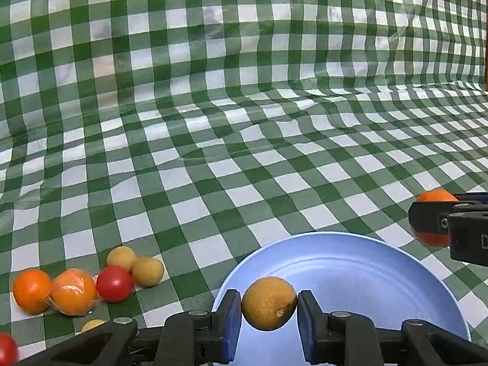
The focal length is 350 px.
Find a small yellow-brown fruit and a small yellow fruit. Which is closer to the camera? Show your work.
Small yellow-brown fruit: pixel (268, 301), depth: about 14.6 cm
Small yellow fruit: pixel (147, 270), depth: about 27.2 cm
Depths: 14.6 < 27.2
Closer: small yellow-brown fruit
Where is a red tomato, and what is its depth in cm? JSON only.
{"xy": [114, 285], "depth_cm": 25.7}
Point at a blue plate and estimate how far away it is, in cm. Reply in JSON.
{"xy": [350, 272], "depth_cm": 29.9}
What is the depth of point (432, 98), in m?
0.674
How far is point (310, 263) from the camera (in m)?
0.303
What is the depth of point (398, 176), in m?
0.438
